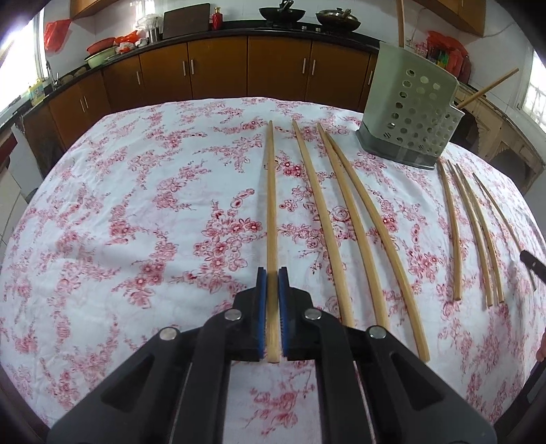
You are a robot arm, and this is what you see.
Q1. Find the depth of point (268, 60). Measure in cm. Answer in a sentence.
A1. From the lens, point (268, 60) is about 98.6 cm away.

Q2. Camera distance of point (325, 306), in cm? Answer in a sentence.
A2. The depth of point (325, 306) is 12.2 cm.

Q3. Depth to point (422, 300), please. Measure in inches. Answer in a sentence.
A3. Point (422, 300) is at a depth of 4.8 in.

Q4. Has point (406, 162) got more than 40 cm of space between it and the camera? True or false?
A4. False

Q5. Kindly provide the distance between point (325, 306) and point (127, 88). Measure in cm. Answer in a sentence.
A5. The real-world distance between point (325, 306) and point (127, 88) is approximately 176.0 cm.

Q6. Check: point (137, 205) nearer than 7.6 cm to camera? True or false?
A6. False

